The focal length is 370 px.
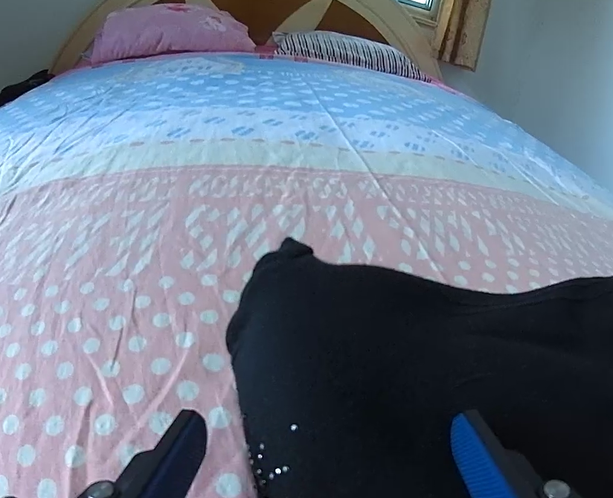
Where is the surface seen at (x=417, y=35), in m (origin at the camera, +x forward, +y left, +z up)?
(1.612, -0.534, 1.122)

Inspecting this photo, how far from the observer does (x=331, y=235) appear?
0.262 m

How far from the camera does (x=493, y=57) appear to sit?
1.759 metres

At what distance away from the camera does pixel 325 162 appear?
0.376 metres

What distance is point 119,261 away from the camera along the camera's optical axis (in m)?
0.212

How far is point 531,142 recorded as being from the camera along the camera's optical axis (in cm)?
83.8

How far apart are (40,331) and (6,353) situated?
0.024 m

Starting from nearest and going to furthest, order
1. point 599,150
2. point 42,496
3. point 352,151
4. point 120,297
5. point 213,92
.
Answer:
point 42,496, point 120,297, point 352,151, point 213,92, point 599,150

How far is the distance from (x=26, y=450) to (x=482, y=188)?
467 millimetres

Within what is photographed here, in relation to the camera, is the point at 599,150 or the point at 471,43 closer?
the point at 599,150

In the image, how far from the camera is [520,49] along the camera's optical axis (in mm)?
1731

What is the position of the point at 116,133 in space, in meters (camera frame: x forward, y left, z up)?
(0.402, 0.232, 0.153)

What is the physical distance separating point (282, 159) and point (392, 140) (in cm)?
19.6

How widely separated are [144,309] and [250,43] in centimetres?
131.1

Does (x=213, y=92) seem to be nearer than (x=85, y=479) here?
No

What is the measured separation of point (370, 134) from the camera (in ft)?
1.626

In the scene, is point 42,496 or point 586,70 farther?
point 586,70

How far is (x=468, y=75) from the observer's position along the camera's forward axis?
5.944ft

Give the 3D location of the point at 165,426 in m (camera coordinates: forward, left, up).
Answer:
(0.129, 0.058, -0.069)

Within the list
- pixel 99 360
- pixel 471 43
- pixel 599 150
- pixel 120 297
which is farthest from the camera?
pixel 471 43

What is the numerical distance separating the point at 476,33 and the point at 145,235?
2044 mm

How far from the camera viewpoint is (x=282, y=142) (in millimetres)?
405

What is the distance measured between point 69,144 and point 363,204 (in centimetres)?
35.5
